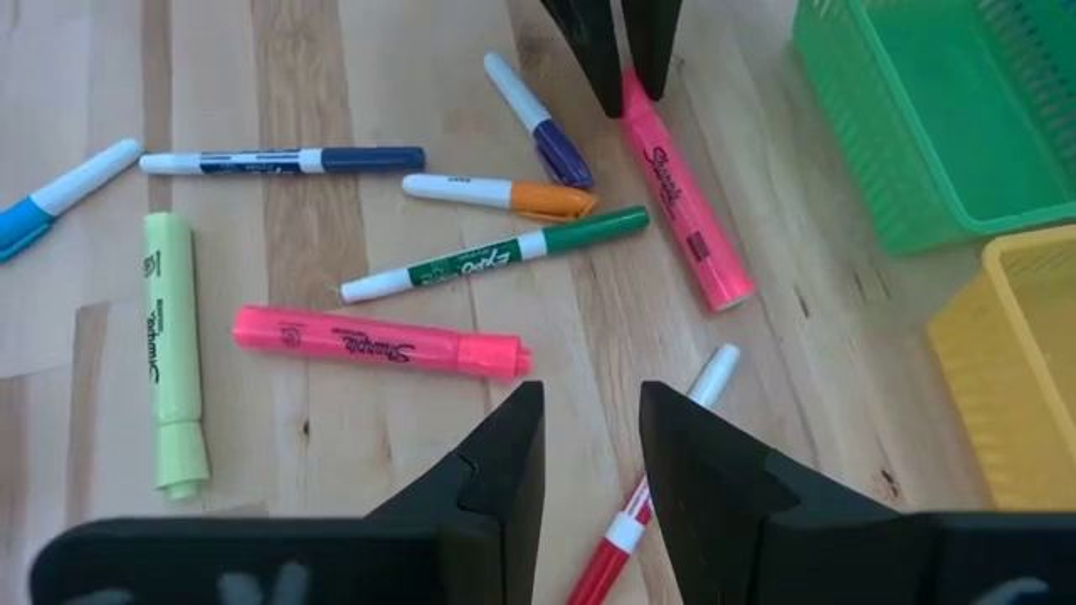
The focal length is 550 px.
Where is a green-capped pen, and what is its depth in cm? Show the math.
Location: (559, 237)
Opposite edges: (341, 293), (648, 216)
Span in the image = √((648 - 341)² + (293 - 216)²) = 317 px
True span ≈ 13.6 cm
Depth = focal length · true span / span in the image = 550 · 13.6 / 317 = 23.6 cm
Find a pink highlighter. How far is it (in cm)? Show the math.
Location: (274, 330)
Opposite edges: (234, 325), (529, 359)
Span in the image = √((529 - 234)² + (359 - 325)²) = 297 px
True span ≈ 12.2 cm
Depth = focal length · true span / span in the image = 550 · 12.2 / 297 = 22.6 cm
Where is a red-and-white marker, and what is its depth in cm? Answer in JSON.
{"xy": [622, 536], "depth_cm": 19.8}
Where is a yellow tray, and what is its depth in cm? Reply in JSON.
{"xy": [1002, 330], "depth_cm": 17.4}
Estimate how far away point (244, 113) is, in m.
0.273
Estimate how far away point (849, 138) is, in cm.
24.0
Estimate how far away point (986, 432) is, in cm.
20.0
